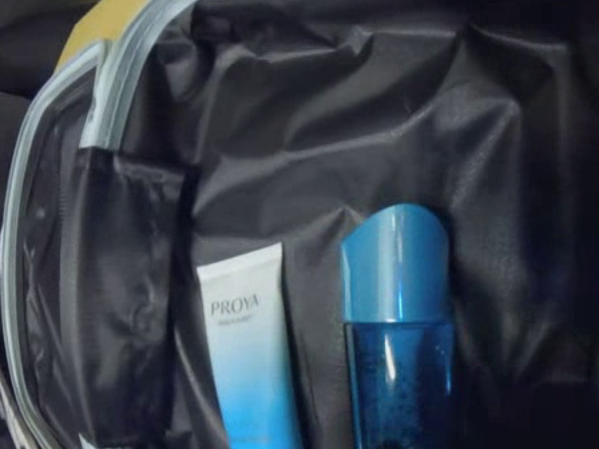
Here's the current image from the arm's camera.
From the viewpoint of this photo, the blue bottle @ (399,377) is 11.8 cm away.
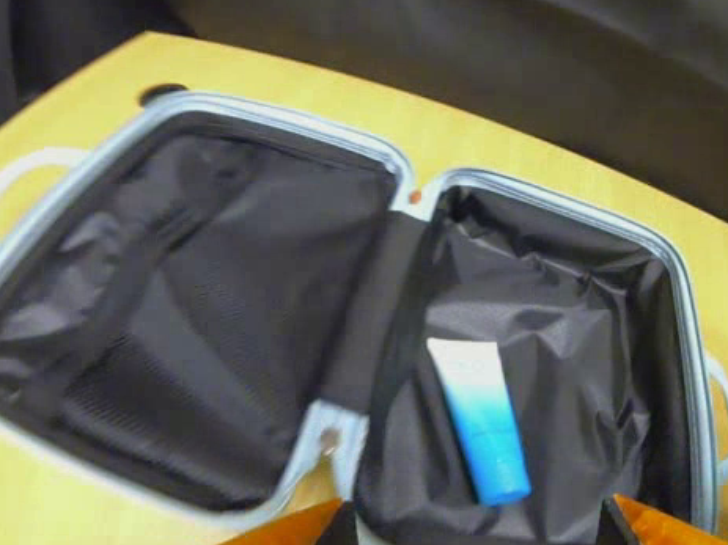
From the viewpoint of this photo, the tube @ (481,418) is 28.6 cm away.
